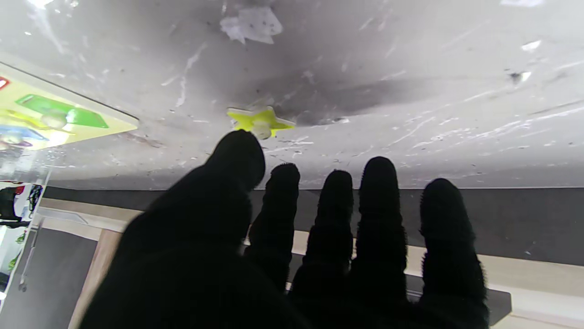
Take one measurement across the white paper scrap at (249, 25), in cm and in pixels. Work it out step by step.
Real span ≈ 2.3 cm
Edge pixels: (220, 25), (281, 25)
Span in the image = 281 - 220 = 61 px
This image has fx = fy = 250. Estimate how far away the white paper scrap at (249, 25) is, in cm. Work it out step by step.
Depth = focal length · real span / span in the image = 250 · 2.3 / 61 = 9.4 cm
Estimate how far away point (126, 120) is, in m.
0.176
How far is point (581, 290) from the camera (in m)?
0.265
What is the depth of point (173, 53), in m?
0.108
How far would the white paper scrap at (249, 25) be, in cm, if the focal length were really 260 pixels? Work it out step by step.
Depth = focal length · real span / span in the image = 260 · 2.3 / 61 = 9.8 cm
